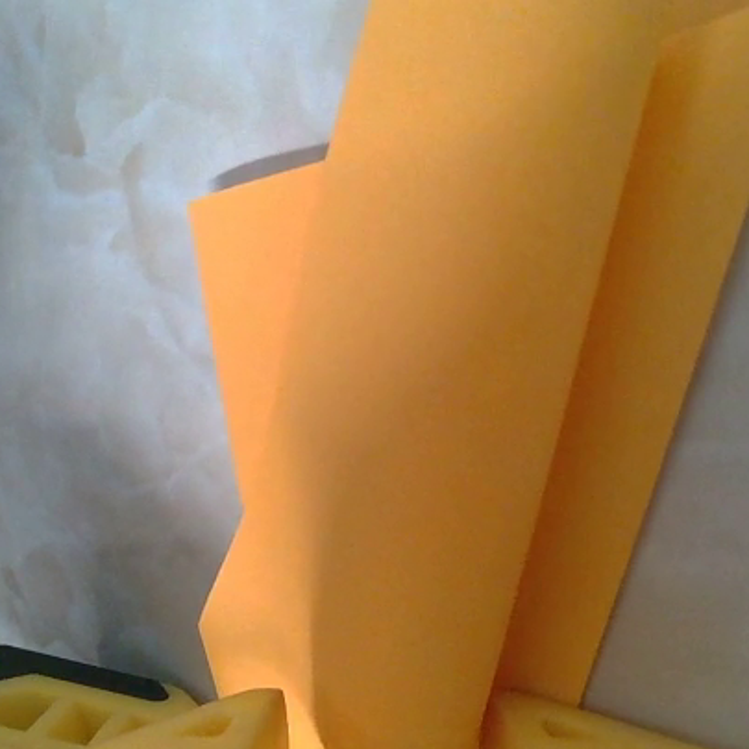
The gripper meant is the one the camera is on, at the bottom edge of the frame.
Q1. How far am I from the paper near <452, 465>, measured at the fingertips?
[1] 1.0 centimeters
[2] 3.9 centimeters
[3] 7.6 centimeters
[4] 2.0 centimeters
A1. 2

